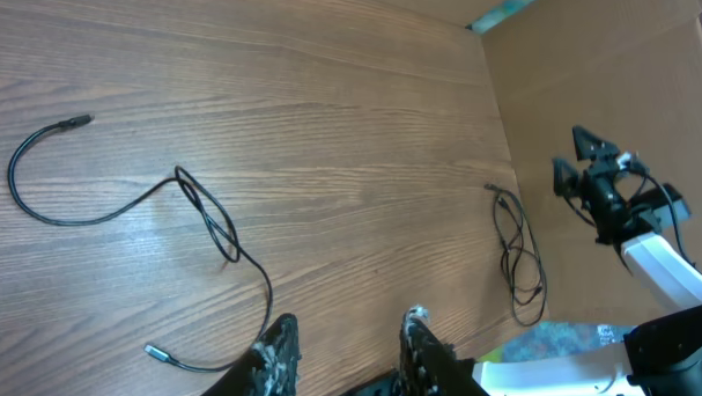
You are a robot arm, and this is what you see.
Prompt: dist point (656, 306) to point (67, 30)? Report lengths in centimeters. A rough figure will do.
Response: about 116 cm

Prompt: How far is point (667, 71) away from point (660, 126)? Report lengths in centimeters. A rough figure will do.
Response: about 11 cm

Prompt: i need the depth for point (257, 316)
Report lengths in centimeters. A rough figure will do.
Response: about 54 cm

